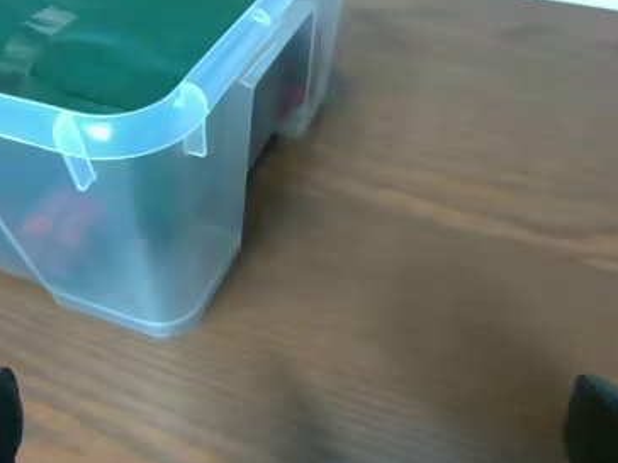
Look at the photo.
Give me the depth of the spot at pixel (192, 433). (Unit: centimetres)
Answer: Maybe 23.4 cm.
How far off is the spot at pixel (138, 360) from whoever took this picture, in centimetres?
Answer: Close to 25.6 cm.
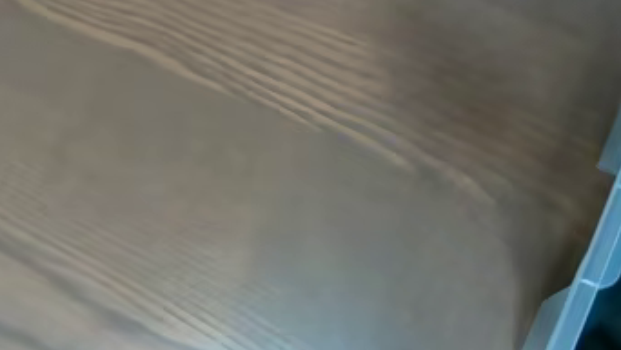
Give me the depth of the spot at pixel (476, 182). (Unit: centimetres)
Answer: Maybe 43.6 cm.
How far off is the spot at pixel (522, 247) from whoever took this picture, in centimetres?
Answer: Close to 42.2 cm.
